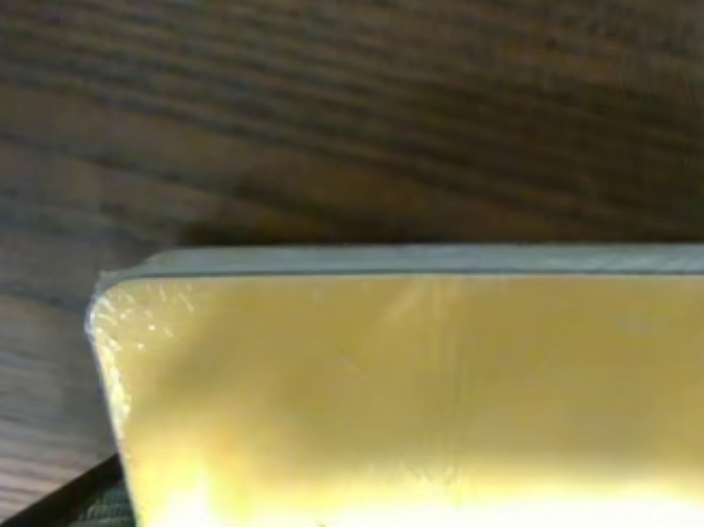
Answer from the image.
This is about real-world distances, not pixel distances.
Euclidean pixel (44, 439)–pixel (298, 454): 0.045 m
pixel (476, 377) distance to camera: 0.076 m
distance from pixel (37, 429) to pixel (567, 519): 0.073 m
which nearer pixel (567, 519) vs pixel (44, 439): pixel (567, 519)
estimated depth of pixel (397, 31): 0.077 m
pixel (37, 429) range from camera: 0.107 m
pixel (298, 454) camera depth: 0.082 m
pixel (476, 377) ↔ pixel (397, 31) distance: 0.039 m
